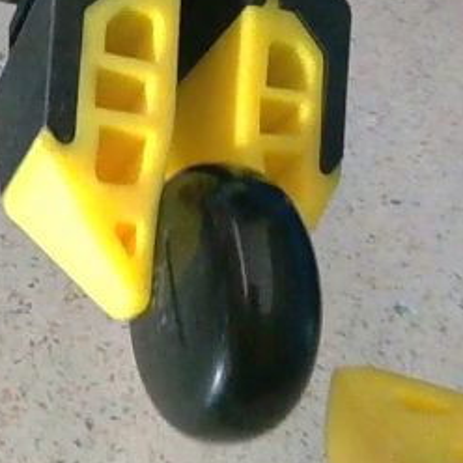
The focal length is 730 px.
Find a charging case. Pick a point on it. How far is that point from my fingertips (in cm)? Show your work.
Where the fingertips would meet: at (149, 404), depth ≈ 9.3 cm
Charging case: at (226, 303), depth ≈ 11.8 cm
Ahead = object depth - fingertip depth = 11.8 - 9.3 = 2.5 cm
Right of the fingertips ≈ 1.3 cm
Down from the fingertips ≈ -0.7 cm
Distance = √(ahead² + right² + down²) = √(2.5² + 1.3² + (-0.7)²) = 2.9 cm
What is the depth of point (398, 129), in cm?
41.9
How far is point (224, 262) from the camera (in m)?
0.12
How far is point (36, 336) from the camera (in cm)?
29.5
